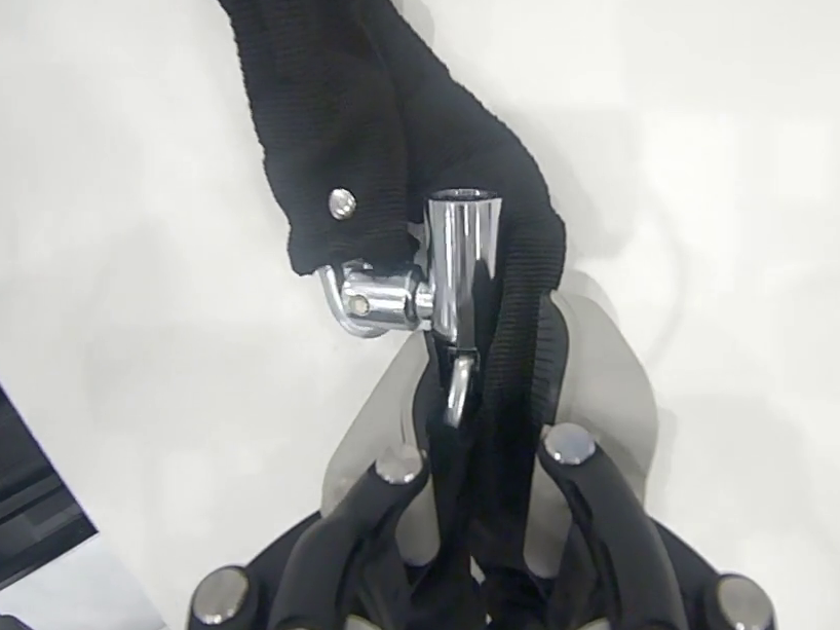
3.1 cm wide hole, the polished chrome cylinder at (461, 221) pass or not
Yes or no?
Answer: Yes
